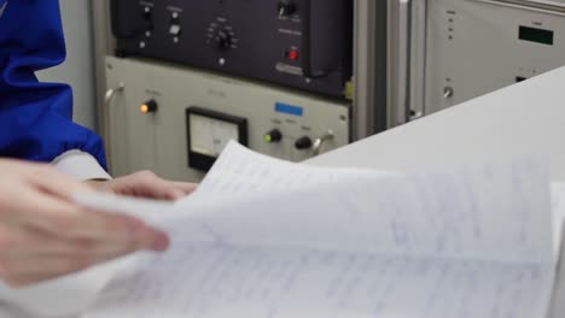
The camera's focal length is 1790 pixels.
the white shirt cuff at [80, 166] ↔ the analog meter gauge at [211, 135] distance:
4 feet
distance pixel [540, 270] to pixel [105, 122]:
7 feet
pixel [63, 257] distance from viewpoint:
5 feet
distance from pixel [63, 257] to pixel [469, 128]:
2 feet
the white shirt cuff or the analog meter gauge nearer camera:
the white shirt cuff
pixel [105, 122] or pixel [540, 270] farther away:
pixel [105, 122]
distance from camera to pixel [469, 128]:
7 feet
